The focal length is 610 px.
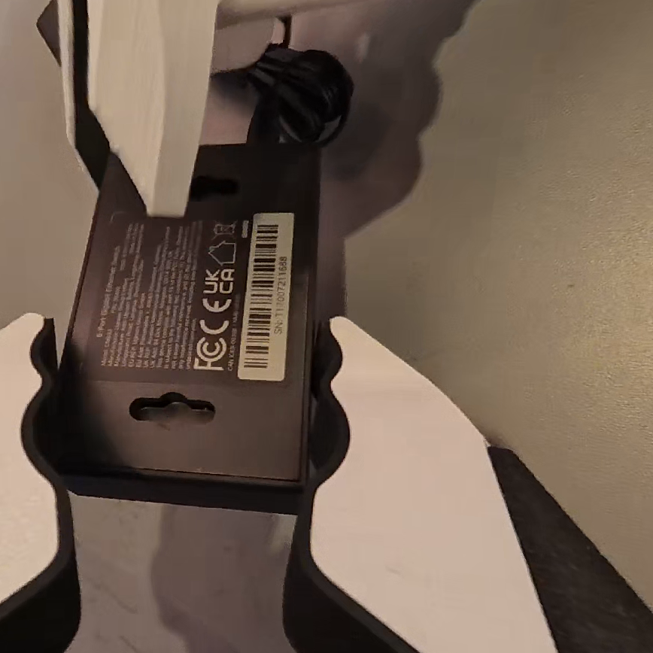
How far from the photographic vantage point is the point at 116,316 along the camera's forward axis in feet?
0.393

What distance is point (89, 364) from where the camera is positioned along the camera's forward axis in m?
0.115

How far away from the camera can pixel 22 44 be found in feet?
0.869

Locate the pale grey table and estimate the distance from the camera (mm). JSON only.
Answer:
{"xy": [639, 340], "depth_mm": 182}

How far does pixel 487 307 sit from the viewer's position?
0.194 meters

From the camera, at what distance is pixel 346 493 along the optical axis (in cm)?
8.4

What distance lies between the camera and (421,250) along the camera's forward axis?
0.658ft

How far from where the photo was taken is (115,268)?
0.124 meters

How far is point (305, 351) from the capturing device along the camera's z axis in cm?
12.1
